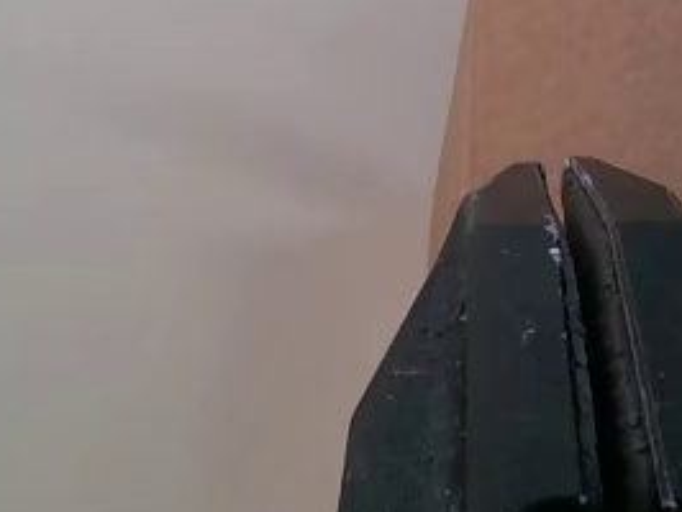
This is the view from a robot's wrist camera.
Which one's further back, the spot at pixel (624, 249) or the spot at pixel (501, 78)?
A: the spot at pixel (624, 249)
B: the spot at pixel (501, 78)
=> B: the spot at pixel (501, 78)
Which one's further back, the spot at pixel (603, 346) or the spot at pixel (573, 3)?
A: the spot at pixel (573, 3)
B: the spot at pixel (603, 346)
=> A: the spot at pixel (573, 3)
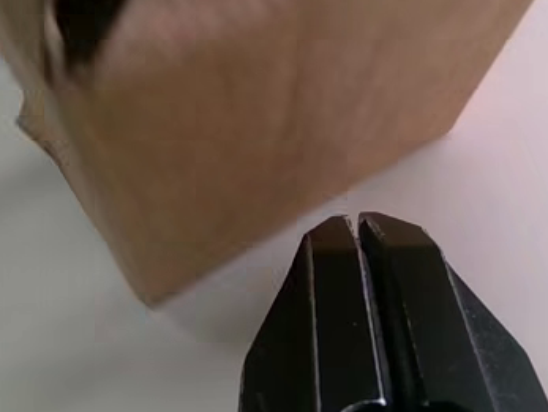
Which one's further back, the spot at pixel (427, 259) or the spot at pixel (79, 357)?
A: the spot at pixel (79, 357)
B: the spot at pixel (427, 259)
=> A: the spot at pixel (79, 357)
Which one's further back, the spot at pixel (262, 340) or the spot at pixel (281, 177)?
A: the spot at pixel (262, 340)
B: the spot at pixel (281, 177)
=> B: the spot at pixel (281, 177)
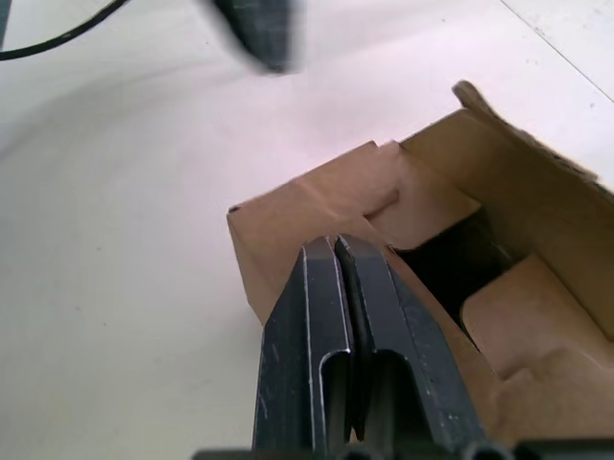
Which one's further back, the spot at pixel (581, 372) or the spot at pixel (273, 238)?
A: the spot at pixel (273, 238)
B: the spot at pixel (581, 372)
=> A: the spot at pixel (273, 238)
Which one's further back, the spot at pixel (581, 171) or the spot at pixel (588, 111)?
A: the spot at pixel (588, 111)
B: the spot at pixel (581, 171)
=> A: the spot at pixel (588, 111)
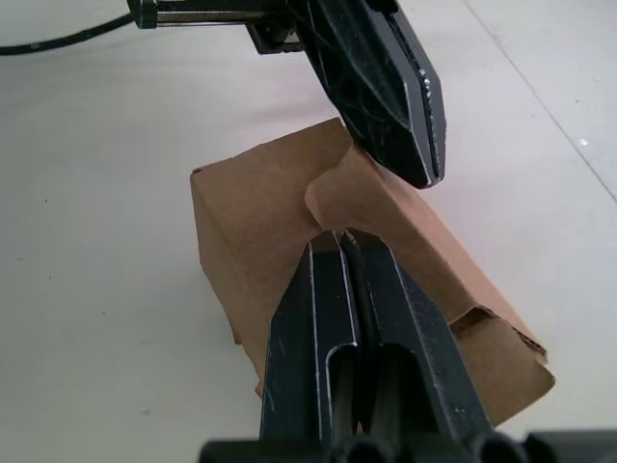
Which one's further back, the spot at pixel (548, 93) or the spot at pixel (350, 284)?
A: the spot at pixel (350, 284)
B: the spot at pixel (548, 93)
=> B: the spot at pixel (548, 93)
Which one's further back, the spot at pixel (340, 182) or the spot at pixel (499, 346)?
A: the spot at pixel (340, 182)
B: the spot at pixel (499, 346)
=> A: the spot at pixel (340, 182)
